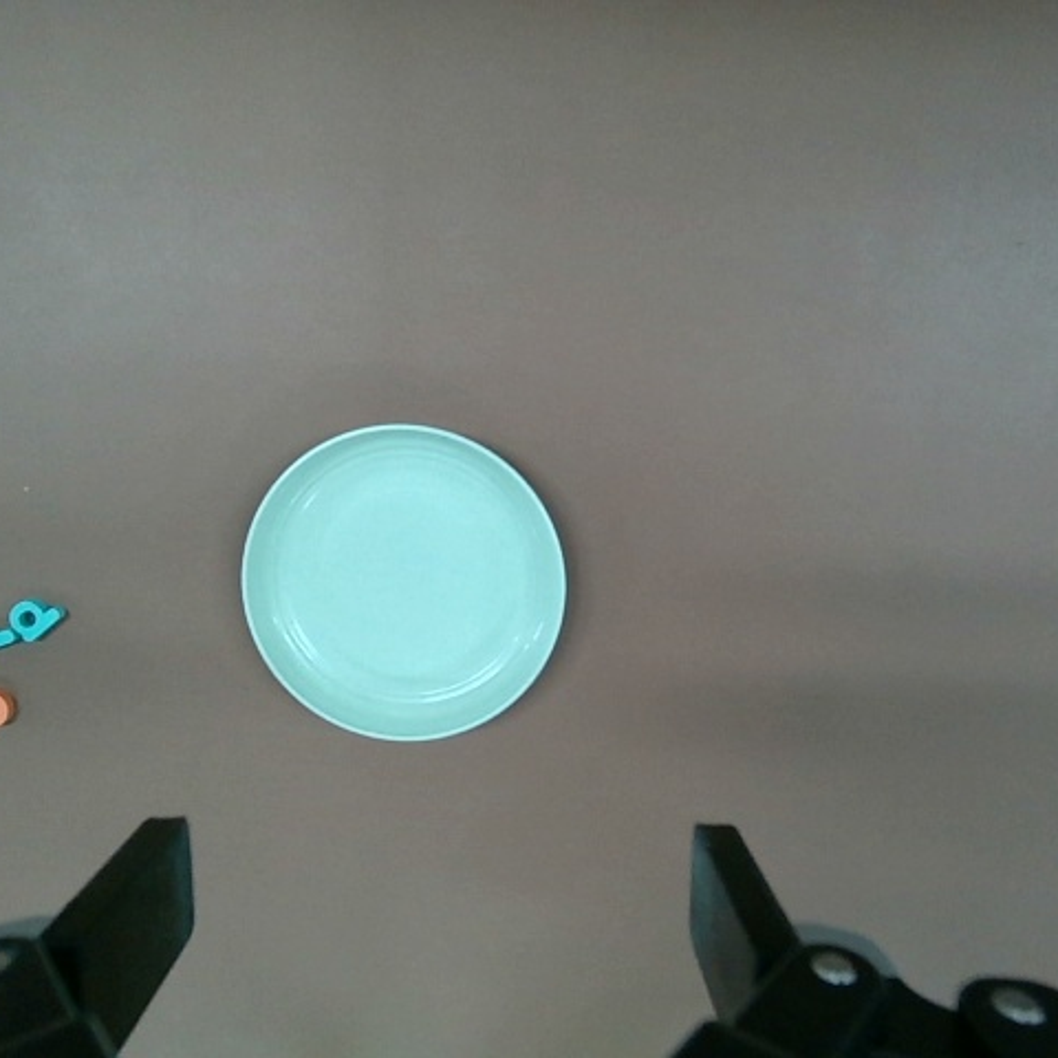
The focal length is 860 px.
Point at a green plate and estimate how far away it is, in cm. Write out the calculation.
Position in the image: (404, 580)
Opposite edges: (250, 531), (557, 634)
Span in the image = √((557 − 250)² + (634 − 531)²) = 324 px
Actual span ≈ 19.7 cm
Distance from the camera = focal length × actual span ÷ span in the image = 860 × 19.7 ÷ 324 = 52.3 cm
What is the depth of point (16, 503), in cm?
54.8
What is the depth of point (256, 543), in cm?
51.9
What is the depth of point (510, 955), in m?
0.589
